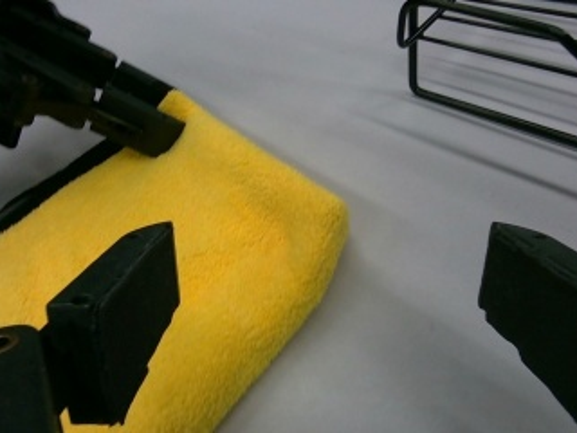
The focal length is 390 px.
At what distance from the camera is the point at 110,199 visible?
0.645 ft

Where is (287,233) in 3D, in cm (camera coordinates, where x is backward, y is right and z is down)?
(-14.3, 0.0, 0.6)

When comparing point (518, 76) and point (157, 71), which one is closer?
point (518, 76)

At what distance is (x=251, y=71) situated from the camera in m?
0.249

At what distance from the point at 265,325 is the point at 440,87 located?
153 mm

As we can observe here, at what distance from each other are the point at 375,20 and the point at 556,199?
0.164 meters

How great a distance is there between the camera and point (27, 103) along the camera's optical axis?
0.158 m

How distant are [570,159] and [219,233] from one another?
0.487ft

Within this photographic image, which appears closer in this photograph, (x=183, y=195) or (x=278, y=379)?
(x=278, y=379)

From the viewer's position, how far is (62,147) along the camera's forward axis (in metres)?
0.248

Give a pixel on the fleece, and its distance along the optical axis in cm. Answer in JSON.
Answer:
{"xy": [208, 262], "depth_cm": 15.1}

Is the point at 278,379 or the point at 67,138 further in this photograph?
the point at 67,138

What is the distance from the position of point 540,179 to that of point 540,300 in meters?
0.105

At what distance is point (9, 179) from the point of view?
24.1 cm

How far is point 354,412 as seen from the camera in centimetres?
12.5

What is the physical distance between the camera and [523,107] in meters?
0.182

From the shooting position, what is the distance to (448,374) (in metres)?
0.125

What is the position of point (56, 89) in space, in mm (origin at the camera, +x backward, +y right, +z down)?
(-167, -99, -54)
